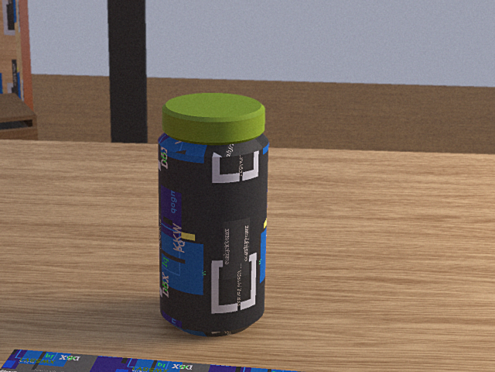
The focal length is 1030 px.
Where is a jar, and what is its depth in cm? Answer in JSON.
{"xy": [212, 212], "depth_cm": 54.1}
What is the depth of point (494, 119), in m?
4.31
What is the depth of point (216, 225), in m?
0.54
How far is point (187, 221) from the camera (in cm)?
54.6
